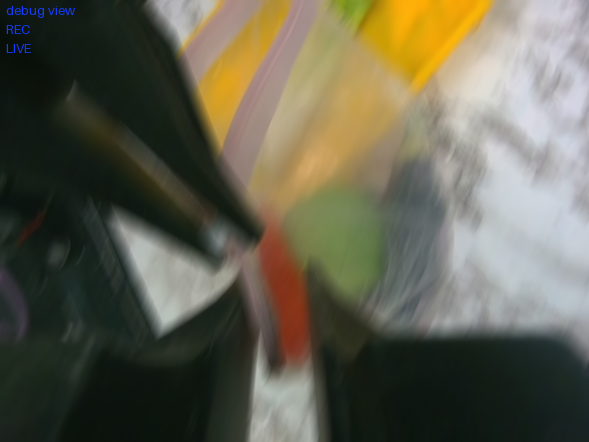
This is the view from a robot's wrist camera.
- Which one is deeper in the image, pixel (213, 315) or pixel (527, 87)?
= pixel (527, 87)
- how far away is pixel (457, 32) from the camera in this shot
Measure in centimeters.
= 36.4
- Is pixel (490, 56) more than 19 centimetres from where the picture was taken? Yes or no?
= yes
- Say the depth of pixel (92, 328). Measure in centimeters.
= 44.0
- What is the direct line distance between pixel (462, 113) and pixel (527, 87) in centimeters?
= 7.8
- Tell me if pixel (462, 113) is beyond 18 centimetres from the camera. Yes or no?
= yes
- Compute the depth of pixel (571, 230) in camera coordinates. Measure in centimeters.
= 37.7
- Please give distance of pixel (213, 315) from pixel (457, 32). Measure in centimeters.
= 39.5
